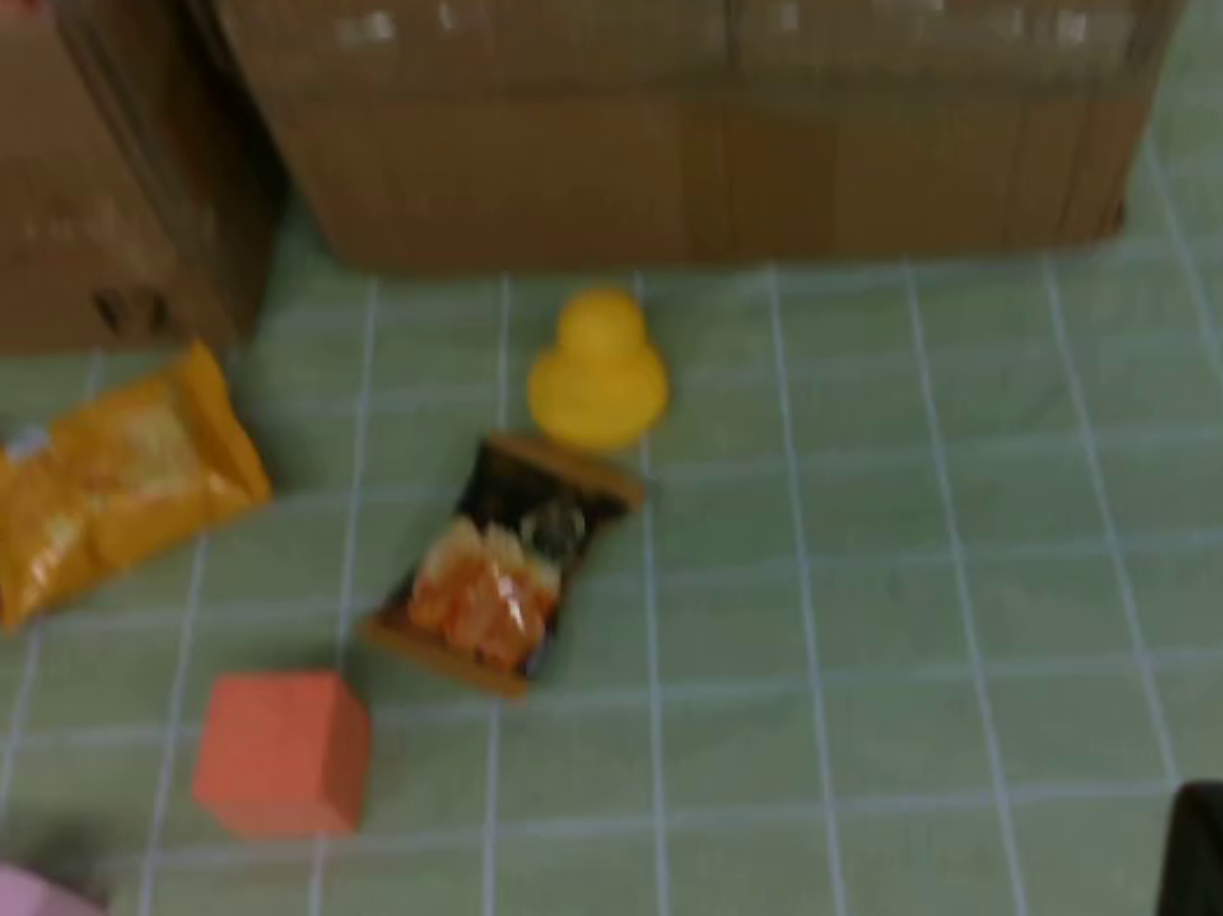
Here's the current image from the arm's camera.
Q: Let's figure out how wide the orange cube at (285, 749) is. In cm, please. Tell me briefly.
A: The orange cube at (285, 749): about 4.5 cm.
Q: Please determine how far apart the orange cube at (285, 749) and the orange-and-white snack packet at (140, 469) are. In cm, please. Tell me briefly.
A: ~12.0 cm
